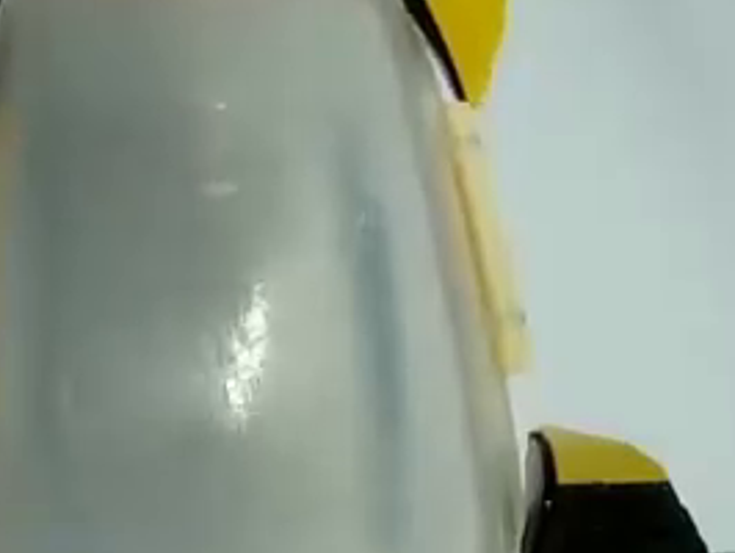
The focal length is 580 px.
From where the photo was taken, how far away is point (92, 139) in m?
0.15

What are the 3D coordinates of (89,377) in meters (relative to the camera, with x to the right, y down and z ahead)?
(-0.070, 0.029, 0.139)

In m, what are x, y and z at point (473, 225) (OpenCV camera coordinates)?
(0.032, -0.014, 0.175)

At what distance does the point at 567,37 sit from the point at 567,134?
5.7cm

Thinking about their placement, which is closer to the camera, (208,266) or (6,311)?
(6,311)

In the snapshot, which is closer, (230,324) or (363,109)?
(230,324)

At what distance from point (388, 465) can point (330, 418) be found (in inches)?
0.80

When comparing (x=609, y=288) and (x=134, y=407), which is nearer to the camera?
(x=134, y=407)

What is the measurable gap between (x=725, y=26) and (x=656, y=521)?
34.3 cm

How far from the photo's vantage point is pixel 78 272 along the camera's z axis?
0.471ft

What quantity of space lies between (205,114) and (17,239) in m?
0.07

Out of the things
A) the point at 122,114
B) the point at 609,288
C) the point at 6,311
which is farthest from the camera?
the point at 609,288

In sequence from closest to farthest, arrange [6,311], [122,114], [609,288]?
[6,311]
[122,114]
[609,288]

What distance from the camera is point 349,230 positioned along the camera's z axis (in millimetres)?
167

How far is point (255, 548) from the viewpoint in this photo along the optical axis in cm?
13.8

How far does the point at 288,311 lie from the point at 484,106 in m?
0.12

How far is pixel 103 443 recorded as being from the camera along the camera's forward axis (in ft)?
0.44

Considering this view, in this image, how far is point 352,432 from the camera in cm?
15.3

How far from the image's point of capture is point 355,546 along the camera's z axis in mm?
144

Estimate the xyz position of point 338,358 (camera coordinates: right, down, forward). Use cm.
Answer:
(-0.7, 2.2, 15.8)

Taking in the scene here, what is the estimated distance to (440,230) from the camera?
17.2 cm

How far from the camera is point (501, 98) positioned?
0.23 m

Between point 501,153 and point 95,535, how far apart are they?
18.9 cm
